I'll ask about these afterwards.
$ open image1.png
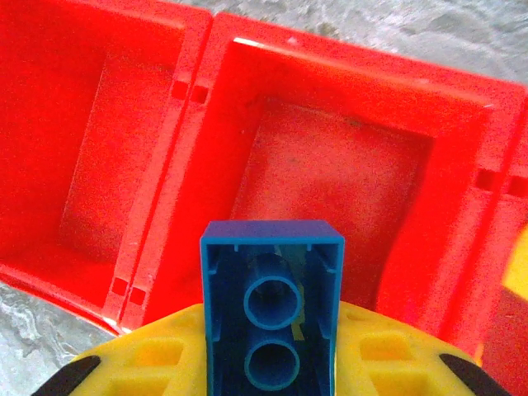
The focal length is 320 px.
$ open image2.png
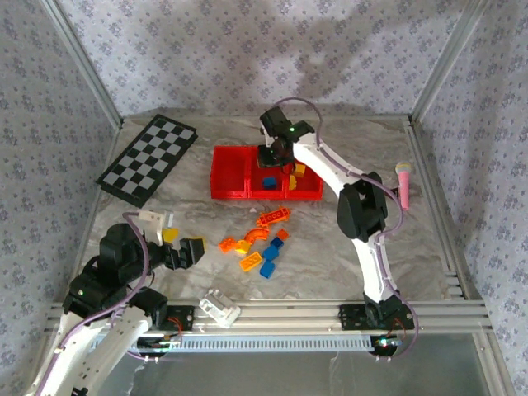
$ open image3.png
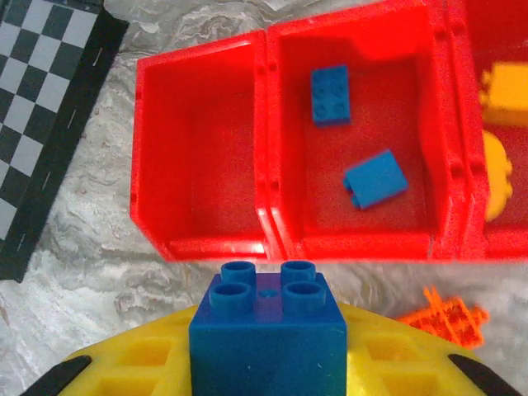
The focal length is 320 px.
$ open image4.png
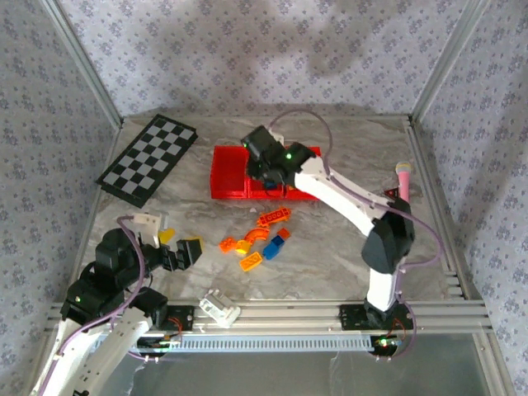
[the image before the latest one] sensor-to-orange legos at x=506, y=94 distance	22 cm
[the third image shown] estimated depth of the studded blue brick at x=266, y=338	6 cm
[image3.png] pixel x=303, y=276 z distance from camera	8 cm
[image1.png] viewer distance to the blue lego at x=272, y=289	9 cm
